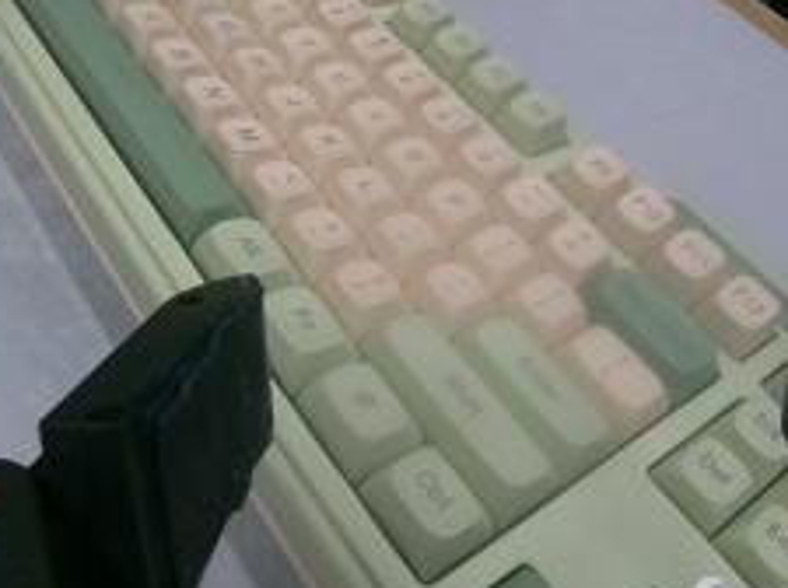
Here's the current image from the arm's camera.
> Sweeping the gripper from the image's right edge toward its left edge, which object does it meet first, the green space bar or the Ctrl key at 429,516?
the Ctrl key
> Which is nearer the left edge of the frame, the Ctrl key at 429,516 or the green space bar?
the green space bar
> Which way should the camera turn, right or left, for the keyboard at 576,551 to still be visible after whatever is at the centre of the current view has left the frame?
right
